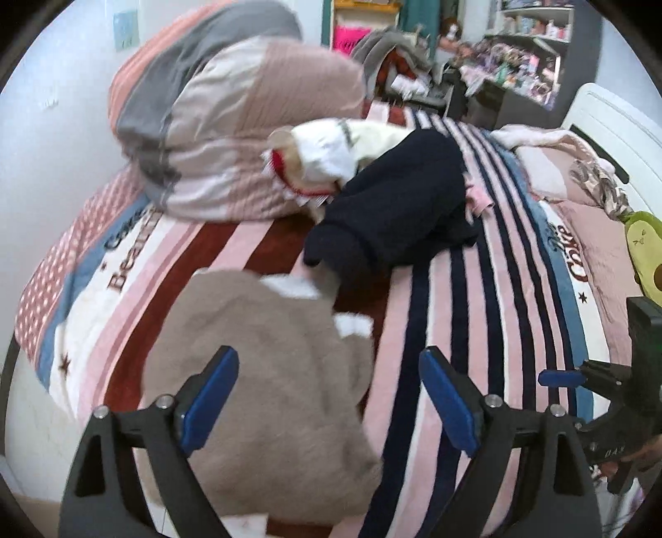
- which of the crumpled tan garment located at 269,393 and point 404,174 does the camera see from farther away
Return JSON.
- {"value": "point 404,174"}
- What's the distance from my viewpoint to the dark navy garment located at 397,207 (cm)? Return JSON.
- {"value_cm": 30.4}
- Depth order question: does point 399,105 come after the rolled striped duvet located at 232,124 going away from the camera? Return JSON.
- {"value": true}
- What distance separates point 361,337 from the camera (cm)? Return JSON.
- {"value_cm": 30.2}
